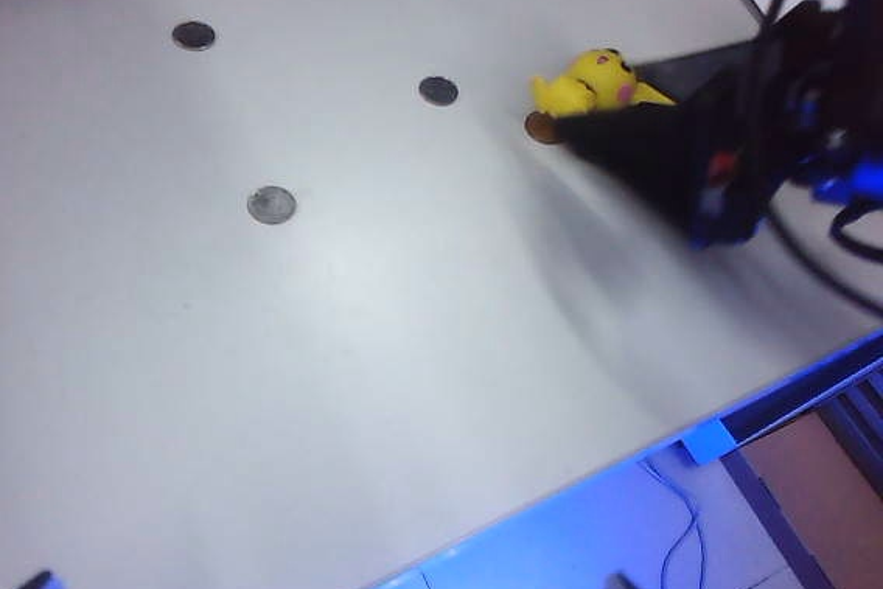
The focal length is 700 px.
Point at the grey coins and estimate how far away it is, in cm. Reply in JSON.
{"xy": [272, 207], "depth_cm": 28.2}
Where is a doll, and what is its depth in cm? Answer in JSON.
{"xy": [583, 81], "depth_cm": 31.8}
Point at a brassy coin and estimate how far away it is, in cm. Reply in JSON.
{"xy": [541, 129], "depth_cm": 32.7}
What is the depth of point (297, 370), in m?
0.249
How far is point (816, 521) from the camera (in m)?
1.044
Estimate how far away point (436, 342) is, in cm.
26.4
